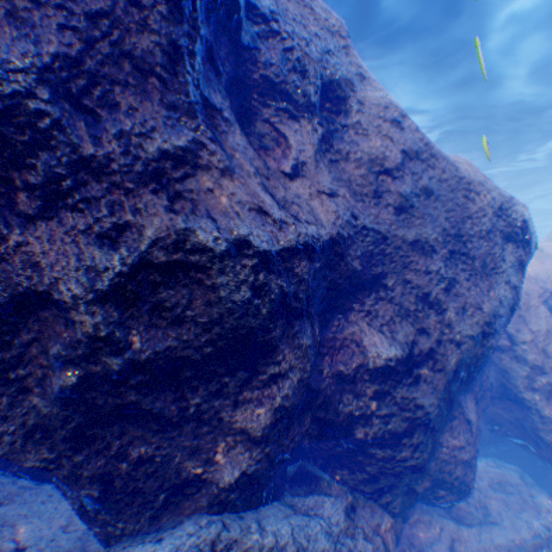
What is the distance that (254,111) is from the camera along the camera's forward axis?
186 inches

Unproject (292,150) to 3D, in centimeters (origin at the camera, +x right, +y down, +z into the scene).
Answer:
(19, -132, 471)

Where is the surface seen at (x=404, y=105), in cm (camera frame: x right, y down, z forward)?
(478, -630, 1619)

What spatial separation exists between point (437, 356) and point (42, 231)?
4428mm

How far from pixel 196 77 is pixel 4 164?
5.28 feet

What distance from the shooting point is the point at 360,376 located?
4895 mm

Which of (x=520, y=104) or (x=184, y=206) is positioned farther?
(x=520, y=104)

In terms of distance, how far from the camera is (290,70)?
4869 millimetres

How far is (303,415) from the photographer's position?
4.73 m

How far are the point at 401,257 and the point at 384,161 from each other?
1.16m

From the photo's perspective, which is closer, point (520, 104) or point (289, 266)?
point (289, 266)

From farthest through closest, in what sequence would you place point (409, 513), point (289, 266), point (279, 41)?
point (409, 513) → point (279, 41) → point (289, 266)

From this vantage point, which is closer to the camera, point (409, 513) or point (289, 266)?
point (289, 266)

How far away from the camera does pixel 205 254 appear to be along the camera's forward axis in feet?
10.9

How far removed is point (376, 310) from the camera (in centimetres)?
514

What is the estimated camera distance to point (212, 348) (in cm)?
367

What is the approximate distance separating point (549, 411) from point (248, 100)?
7539 mm

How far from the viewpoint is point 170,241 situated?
10.6 feet

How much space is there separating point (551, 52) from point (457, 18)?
14.1 feet

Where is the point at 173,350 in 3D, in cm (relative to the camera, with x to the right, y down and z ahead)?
(-78, 58, 353)

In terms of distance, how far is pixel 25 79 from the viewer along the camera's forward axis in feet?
9.71

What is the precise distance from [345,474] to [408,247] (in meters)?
3.07

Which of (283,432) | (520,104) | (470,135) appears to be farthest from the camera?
(470,135)
